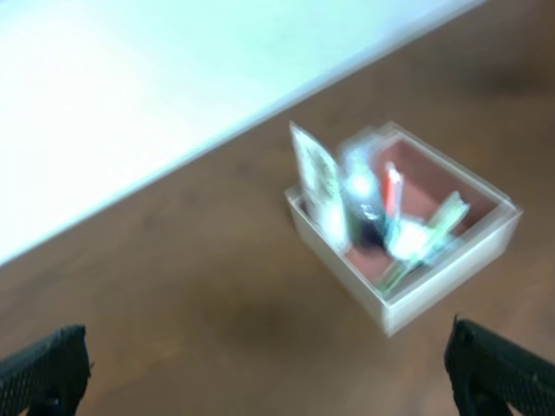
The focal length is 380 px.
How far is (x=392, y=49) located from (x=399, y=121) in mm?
227

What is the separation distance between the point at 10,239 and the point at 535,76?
977 millimetres

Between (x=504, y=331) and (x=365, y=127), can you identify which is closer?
(x=504, y=331)

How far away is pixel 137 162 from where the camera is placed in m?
0.693

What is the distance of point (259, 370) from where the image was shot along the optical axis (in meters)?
0.471

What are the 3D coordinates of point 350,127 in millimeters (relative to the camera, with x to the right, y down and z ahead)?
(133, -146, 692)

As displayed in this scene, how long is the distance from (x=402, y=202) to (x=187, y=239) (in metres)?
0.345

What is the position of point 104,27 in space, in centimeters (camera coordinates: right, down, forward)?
(-24.8, -25.9, 52.2)

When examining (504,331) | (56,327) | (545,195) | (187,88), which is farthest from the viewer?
(187,88)

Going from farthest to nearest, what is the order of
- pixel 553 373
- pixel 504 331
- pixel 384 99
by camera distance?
pixel 384 99 → pixel 504 331 → pixel 553 373

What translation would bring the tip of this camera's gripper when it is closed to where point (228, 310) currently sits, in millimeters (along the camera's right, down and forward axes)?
(-65, 111, 433)

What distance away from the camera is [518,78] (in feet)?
2.201

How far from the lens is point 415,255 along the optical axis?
0.491 m

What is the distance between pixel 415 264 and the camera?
0.504 m

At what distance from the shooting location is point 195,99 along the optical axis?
2.203 ft

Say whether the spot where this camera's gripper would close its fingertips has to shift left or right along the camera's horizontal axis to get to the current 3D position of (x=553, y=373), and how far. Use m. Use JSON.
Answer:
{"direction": "right", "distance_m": 0.054}

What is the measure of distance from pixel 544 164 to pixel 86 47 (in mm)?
683

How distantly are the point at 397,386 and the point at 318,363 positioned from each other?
0.092 metres

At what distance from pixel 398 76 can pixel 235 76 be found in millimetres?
321

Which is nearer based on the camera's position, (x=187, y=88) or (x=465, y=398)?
(x=465, y=398)

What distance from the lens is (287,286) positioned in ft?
1.743

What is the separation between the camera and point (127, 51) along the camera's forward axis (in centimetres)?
55.8

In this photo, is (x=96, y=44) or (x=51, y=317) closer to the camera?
(x=96, y=44)

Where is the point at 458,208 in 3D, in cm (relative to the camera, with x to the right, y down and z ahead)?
(23.8, 0.1, 50.5)

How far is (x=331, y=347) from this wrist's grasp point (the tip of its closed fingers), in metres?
0.405

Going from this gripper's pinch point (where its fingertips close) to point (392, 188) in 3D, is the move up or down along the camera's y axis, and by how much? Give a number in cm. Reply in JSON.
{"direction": "up", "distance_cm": 6.2}

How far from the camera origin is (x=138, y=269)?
605 millimetres
